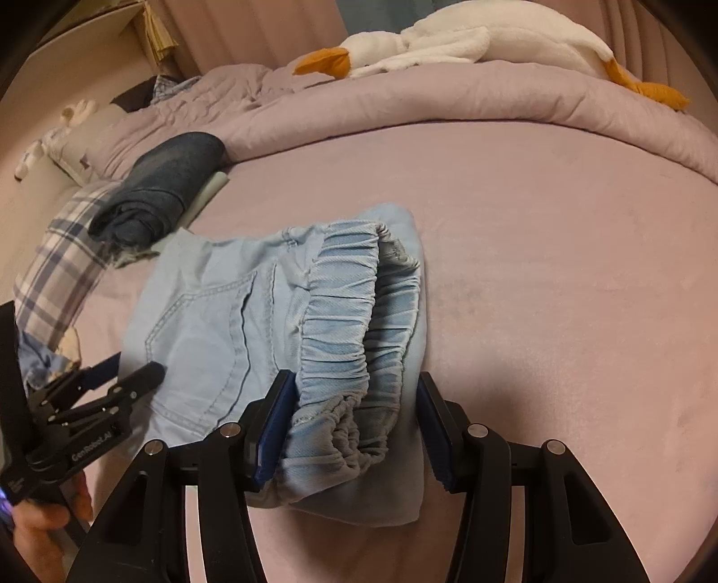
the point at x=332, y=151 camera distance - 33.4 centimetres.
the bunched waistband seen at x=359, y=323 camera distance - 10.1 centimetres.
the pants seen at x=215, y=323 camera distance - 16.8 centimetres.
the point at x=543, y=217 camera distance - 17.4 centimetres.
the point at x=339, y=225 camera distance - 11.6 centimetres.
